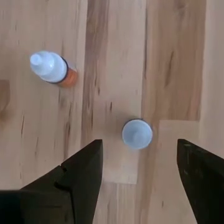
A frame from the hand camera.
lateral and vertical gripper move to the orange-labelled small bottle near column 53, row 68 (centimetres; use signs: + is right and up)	(-5.0, 3.9)
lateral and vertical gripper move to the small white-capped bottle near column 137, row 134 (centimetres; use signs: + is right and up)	(-0.3, 0.6)
